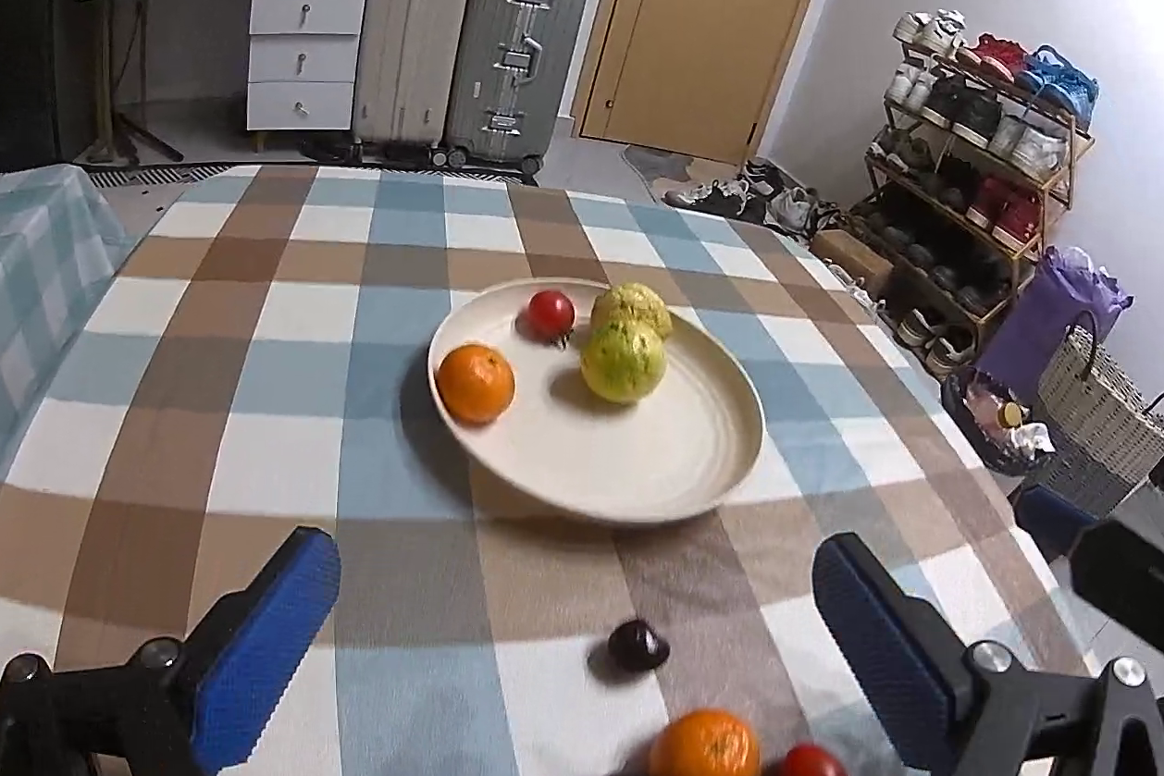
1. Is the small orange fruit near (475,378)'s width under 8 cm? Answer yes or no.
Yes.
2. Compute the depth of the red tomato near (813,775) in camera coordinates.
Estimated at 16.8 cm.
